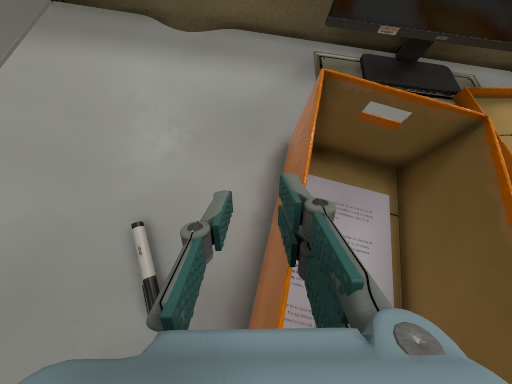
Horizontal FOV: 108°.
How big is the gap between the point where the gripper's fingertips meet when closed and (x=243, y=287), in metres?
0.21

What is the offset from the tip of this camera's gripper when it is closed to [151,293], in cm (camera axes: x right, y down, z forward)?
(-14.5, 12.7, 12.8)

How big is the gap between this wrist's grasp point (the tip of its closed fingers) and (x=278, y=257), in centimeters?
9.4

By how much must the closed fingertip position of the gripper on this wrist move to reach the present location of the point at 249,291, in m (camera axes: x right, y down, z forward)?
(-0.010, 0.140, 0.157)

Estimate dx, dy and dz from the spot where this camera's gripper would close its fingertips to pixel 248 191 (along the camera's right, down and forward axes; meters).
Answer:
(-0.014, -0.015, 0.216)

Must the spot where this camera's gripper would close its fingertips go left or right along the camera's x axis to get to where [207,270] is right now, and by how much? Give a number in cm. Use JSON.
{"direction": "left", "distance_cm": 7.6}

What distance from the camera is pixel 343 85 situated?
0.27 metres

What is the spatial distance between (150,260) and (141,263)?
12 millimetres

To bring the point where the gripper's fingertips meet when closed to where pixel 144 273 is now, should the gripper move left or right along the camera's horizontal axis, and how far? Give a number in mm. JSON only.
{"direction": "left", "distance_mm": 160}

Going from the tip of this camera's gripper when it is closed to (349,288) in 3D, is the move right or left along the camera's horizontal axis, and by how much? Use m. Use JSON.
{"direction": "right", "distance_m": 0.026}

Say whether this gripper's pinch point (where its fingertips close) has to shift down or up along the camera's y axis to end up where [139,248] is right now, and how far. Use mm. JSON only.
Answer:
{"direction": "down", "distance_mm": 70}

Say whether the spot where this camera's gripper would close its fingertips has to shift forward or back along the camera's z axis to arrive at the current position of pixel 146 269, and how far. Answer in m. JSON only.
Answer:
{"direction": "forward", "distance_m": 0.138}

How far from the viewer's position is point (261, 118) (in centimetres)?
41.1

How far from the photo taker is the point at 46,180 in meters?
0.31

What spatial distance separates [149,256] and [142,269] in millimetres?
19

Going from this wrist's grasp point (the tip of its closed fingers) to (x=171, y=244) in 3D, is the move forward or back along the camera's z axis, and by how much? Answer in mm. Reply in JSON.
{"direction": "forward", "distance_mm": 169}

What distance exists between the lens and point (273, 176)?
14.29 inches

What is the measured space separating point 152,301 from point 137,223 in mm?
115

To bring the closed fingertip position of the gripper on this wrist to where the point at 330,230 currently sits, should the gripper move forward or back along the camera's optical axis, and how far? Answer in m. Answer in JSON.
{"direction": "back", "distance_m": 0.059}

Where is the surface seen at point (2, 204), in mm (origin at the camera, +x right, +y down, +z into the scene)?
(-401, 20, 293)
